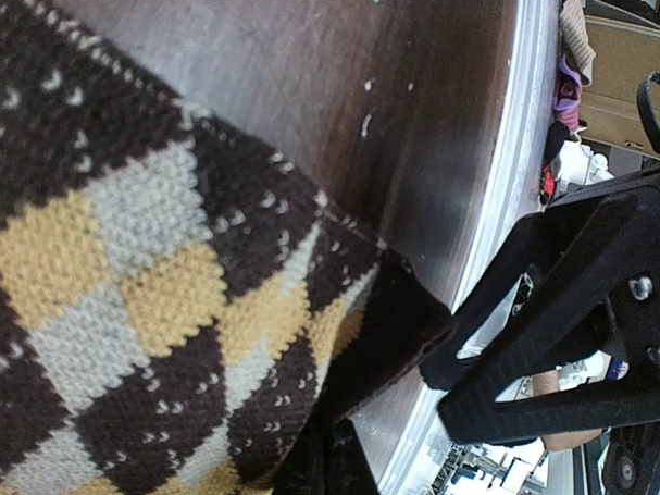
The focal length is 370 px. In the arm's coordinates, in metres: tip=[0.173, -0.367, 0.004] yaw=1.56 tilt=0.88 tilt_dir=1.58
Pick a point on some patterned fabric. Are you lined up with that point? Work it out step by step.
Patterned fabric: pixel (171, 291)
Where the gripper would land, going straight down: (325, 437)
Gap right in the picture ≈ -0.034 m
Gap up in the picture ≈ 0.064 m
Picture right, in the arm's axes = (cos(yaw), sin(yaw)) = (cos(1.56), sin(1.56)) = (0.011, 1.000)
Picture up, in the arm's axes = (-sin(yaw), cos(yaw)) = (-1.000, 0.011)
Move = gap right · picture right + gap up · picture up = -0.034 · (0.011, 1.000) + 0.064 · (-1.000, 0.011) = (-0.064, -0.033) m
Goal = tip + move = (0.173, -0.367) + (-0.064, -0.033) = (0.109, -0.400) m
Distance to move = √((-0.064)² + (-0.033)²) = 0.072 m
Lined up (within 0.02 m)? 0.072 ≥ 0.02, so no
